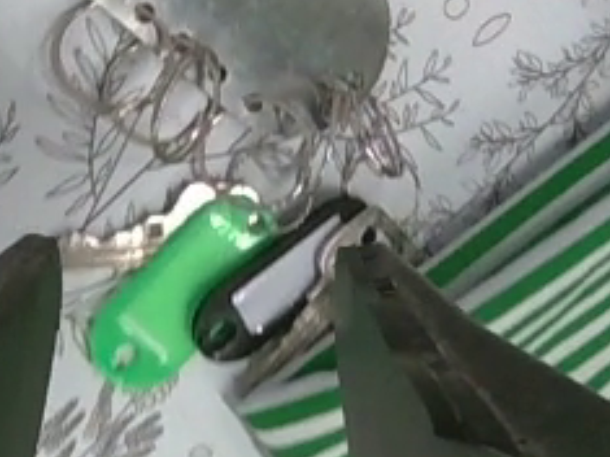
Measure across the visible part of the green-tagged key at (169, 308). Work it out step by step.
Physical span ≈ 4.8 cm
Edge pixels: (105, 375), (265, 208)
Apparent span = √((265 − 105)² + (375 − 208)²) = 231 px
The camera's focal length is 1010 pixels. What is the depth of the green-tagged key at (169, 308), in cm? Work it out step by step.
Distance from the camera = focal length × physical span ÷ apparent span = 1010 × 4.8 ÷ 231 = 21.0 cm
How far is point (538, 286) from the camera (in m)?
0.221
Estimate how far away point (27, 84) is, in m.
0.196
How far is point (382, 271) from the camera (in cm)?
12.7
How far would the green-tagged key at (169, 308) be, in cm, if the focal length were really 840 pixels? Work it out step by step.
Distance from the camera = focal length × physical span ÷ apparent span = 840 × 4.8 ÷ 231 = 17.5 cm
